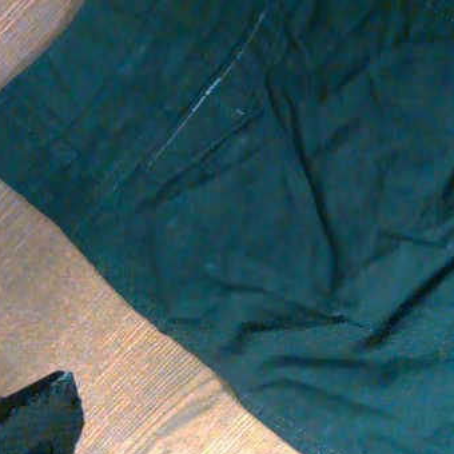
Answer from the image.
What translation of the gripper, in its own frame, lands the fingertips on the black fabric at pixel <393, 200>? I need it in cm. Move 7.5 centimetres to the right, 2.8 centimetres down and 20.8 centimetres forward.
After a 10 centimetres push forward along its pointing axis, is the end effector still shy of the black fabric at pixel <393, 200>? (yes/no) Yes
